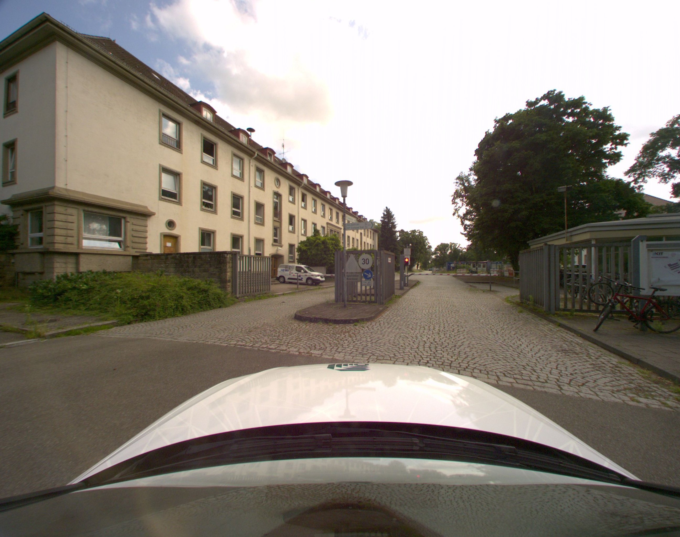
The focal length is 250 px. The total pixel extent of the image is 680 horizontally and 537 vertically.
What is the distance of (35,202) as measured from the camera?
40.0ft

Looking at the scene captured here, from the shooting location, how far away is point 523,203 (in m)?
22.9

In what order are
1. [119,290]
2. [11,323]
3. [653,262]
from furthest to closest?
[119,290]
[11,323]
[653,262]

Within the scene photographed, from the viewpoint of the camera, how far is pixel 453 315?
26.8 ft

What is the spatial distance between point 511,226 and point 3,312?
3324 cm

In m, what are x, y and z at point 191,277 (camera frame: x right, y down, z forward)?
(-7.90, 0.52, 13.12)

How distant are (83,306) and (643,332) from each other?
16311mm

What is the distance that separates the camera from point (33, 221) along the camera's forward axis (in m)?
12.8

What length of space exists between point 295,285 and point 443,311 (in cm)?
1487

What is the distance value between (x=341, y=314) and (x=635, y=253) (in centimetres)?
737

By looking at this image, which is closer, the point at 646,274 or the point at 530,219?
the point at 646,274

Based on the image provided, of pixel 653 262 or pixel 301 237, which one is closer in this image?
pixel 653 262

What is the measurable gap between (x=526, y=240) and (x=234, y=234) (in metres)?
29.6

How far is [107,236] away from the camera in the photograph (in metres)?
13.9

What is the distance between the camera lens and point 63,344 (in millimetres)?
5527

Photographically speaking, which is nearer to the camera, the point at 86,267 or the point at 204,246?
the point at 86,267

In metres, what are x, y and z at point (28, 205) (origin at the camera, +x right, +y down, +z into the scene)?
(-15.38, -2.96, 12.38)

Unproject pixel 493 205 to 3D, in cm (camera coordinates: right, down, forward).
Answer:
(1393, -571, 2380)

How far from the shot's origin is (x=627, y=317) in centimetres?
597

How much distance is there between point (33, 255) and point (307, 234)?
24.4 metres

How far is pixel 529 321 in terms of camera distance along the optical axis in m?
7.45

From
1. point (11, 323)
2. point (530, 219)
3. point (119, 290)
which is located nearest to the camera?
point (11, 323)

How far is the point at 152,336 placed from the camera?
6.01 metres
